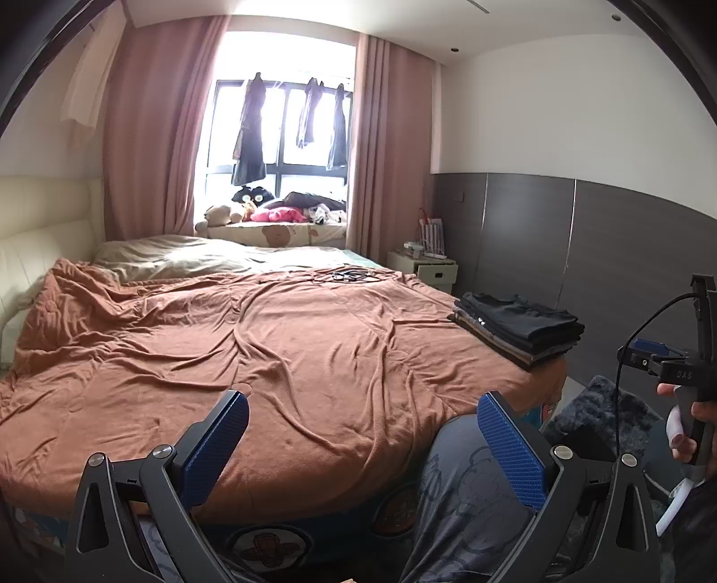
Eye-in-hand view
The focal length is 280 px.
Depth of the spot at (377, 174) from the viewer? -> Around 1833 mm
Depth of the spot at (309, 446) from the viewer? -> Around 371 mm
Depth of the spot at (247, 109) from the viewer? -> Around 1515 mm
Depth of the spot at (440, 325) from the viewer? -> Around 819 mm
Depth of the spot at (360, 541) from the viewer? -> Around 407 mm
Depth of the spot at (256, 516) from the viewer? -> Around 287 mm
